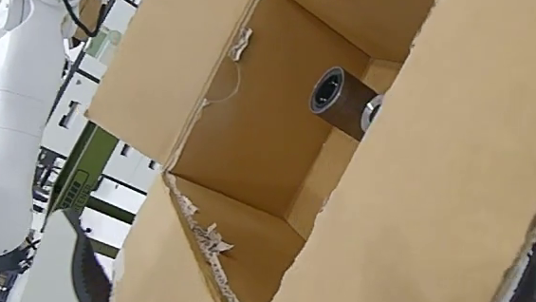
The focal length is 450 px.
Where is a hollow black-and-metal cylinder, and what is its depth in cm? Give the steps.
Position in the image: (341, 98)
Edges: (330, 124), (358, 79)
Span in pixels = sqrt((358 - 330)**2 + (124 - 79)**2) = 53 px
Real span ~ 5.0 cm
Depth = focal length * real span / span in pixels = 450 * 5.0 / 53 = 42.5 cm
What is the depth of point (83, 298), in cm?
9.0
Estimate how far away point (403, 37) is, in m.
0.40
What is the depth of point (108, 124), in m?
0.49
